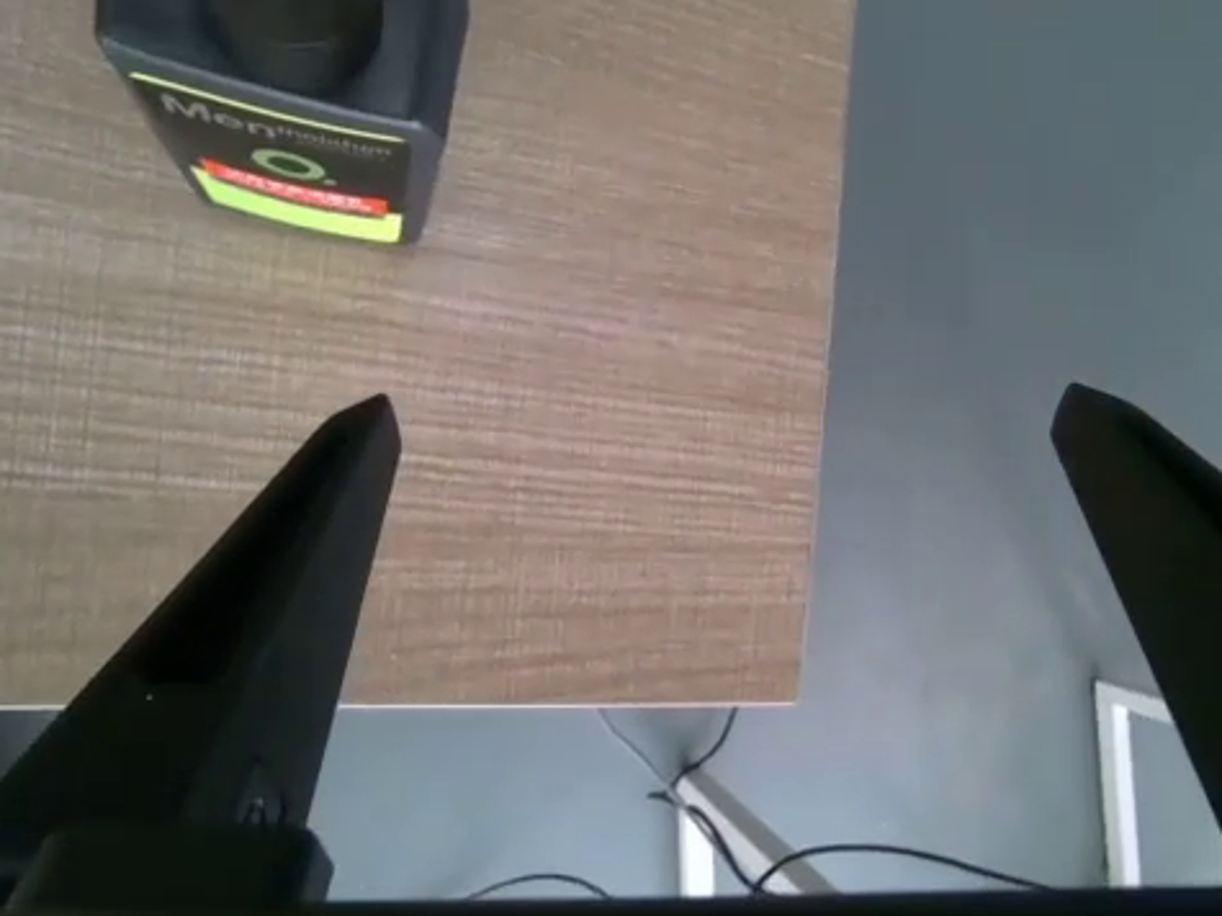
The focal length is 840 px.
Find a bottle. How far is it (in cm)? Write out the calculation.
Location: (289, 117)
Endpoints: (153, 122), (448, 122)
Size in the image = 448 - 153 = 295 px
True size: about 6.4 cm
Distance from the camera = focal length * true size / size in the image = 840 * 6.4 / 295 = 18.2 cm
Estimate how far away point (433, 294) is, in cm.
26.0
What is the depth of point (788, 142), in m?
0.304
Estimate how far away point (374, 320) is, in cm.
25.4
